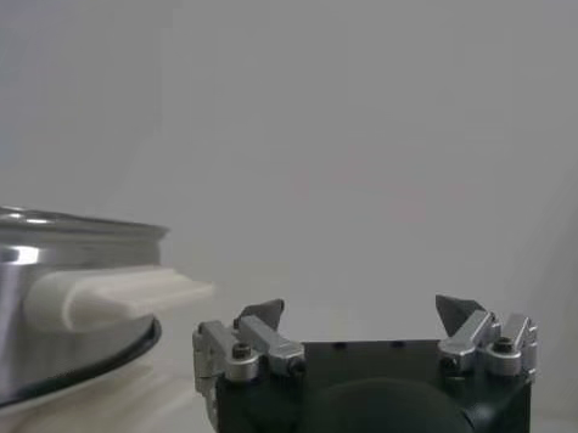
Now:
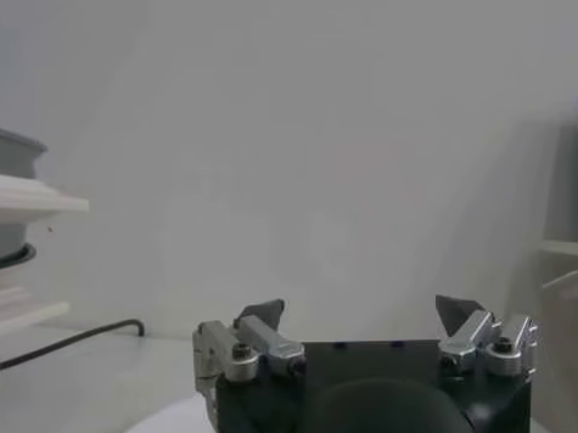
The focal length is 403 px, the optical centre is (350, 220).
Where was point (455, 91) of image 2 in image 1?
[540, 124]
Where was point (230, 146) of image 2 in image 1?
[313, 196]
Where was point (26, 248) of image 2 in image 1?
[153, 325]
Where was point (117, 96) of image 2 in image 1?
[210, 156]
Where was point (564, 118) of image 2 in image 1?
out of view
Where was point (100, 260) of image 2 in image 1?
[196, 311]
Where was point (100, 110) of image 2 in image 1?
[195, 169]
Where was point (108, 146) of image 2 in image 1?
[203, 202]
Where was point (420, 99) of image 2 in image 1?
[503, 134]
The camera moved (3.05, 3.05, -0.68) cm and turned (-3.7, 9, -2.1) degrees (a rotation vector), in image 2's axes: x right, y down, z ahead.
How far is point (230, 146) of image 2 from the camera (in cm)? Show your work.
Match in image 1: (313, 196)
Lens distortion: small
Corrected for the turn = (313, 196) rotated by (3.7, -9, 2.1) degrees = (249, 166)
Shift in y = 166 - 146 = 20 px
Pixels from centre = 166 - 220 = -54 px
Depth = (focal length * move down - pixels from centre * move ahead) / shift = (403 * 3.05 - (-54) * (-0.68)) / 20 = (1229.15 - 36.72) / 20 = 1192.43 / 20 = 59.6 cm
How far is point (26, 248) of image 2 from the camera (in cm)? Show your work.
Match in image 1: (153, 325)
Lens distortion: small
Corrected for the turn = (153, 325) rotated by (3.7, -9, 2.1) degrees = (67, 297)
Shift in y = 297 - 248 = 49 px
Pixels from centre = 297 - 220 = 77 px
Depth = (focal length * move down - pixels from centre * move ahead) / shift = (403 * 3.05 - 77 * (-0.68)) / 49 = (1229.15 - (-52.36)) / 49 = 1281.51 / 49 = 26.2 cm
